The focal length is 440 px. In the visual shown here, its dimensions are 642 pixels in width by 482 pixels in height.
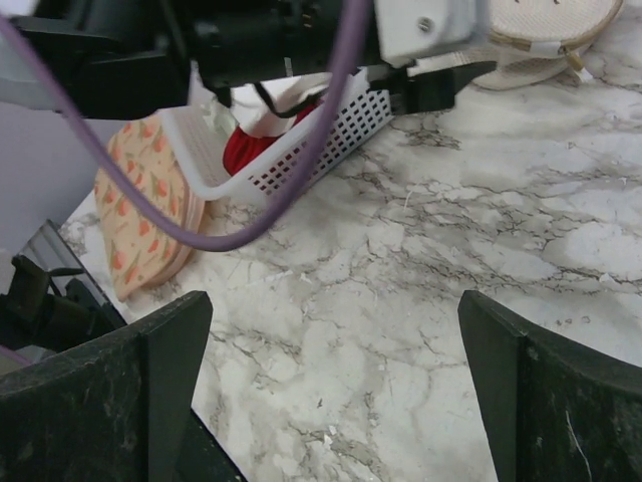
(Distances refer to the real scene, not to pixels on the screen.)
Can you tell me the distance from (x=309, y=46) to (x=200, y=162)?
264mm

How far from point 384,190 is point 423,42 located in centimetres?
27.8

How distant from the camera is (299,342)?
1.403 ft

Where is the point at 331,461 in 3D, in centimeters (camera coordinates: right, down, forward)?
(0.9, 18.3, 35.9)

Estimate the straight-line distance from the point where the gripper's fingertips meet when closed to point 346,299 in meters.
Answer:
0.278

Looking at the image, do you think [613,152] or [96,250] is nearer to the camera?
[613,152]

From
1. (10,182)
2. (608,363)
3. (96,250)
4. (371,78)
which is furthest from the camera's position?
(10,182)

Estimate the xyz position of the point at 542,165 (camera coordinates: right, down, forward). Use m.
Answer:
(0.205, -0.070, 0.388)

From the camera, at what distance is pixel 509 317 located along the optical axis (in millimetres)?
110

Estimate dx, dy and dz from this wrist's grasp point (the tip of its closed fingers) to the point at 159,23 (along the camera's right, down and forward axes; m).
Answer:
(-0.091, -0.137, 0.092)

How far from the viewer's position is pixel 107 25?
236 millimetres

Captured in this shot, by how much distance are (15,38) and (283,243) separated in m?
0.309

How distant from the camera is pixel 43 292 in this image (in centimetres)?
51.9

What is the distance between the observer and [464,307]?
0.465 feet

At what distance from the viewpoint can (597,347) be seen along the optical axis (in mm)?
302

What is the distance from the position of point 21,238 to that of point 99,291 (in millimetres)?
265

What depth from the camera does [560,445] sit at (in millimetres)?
76

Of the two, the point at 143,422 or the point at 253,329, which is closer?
the point at 143,422

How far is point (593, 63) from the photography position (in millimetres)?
410

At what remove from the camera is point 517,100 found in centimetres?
43.4

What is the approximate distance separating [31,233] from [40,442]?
33.11 inches

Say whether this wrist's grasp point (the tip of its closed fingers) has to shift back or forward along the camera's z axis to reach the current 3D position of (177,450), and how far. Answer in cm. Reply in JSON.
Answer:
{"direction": "back", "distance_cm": 2.6}

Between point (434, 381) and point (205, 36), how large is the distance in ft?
0.969

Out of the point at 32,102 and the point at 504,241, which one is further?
the point at 504,241

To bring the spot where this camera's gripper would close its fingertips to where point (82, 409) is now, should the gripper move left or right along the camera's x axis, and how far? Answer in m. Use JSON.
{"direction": "left", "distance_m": 0.047}

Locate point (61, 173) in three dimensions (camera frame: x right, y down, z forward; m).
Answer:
(-0.438, -0.115, 0.765)

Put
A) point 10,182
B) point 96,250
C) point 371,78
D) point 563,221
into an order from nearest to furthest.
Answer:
point 371,78 → point 563,221 → point 96,250 → point 10,182
